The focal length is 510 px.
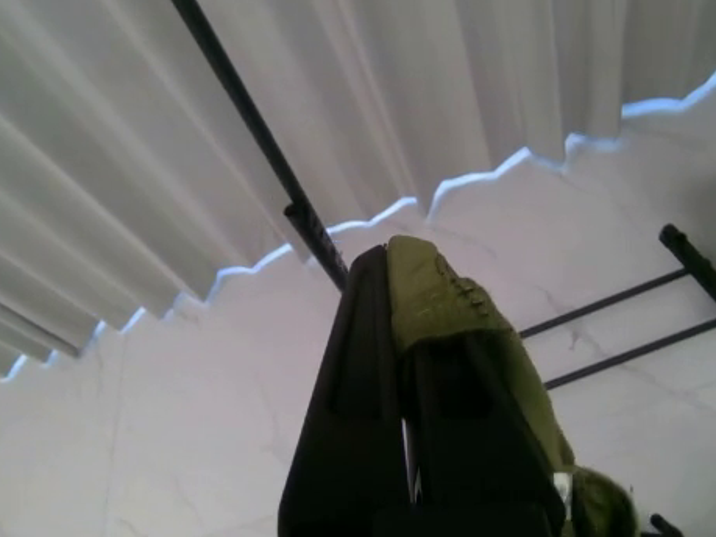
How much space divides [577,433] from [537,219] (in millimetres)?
613

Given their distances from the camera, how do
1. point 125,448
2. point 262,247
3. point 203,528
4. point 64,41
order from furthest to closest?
point 262,247
point 125,448
point 203,528
point 64,41

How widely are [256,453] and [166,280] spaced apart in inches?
26.26

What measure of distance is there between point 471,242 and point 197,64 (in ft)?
2.850

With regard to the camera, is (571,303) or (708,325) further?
(571,303)

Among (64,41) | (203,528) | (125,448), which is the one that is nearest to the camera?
(64,41)

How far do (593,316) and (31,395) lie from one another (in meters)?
1.804

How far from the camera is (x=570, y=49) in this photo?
1.299 metres

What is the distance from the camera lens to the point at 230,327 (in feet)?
5.251

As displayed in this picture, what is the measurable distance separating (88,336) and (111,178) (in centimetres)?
71.0

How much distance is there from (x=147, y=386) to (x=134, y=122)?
2.686ft

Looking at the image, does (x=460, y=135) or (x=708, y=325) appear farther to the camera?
(x=460, y=135)

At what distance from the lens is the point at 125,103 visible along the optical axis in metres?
1.185

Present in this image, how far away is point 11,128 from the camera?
1143 millimetres

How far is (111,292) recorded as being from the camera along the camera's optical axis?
162.8cm

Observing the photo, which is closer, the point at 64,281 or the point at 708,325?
the point at 708,325

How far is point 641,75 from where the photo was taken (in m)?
1.442

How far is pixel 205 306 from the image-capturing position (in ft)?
5.546

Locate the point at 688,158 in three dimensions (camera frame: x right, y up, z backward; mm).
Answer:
(909, 302, -1404)

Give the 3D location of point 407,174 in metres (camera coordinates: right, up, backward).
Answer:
(0.146, 0.275, -1.485)

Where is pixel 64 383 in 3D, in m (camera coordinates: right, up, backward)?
(-1.008, -0.395, -1.697)

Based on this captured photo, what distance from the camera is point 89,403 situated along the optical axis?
5.269 ft

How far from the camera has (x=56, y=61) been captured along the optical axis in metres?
1.076
